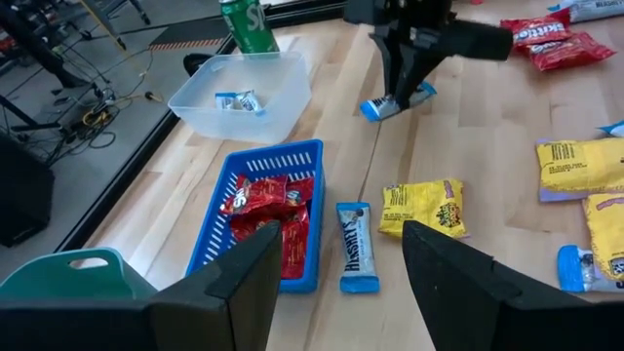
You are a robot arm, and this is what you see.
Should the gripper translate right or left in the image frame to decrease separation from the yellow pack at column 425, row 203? right
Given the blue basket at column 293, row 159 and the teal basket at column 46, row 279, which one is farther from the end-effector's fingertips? teal basket
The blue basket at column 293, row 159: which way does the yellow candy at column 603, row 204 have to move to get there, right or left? left
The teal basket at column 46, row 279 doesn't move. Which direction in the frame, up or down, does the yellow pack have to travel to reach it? down
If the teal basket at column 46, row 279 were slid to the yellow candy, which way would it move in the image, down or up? up
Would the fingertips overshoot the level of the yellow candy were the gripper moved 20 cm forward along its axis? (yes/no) yes
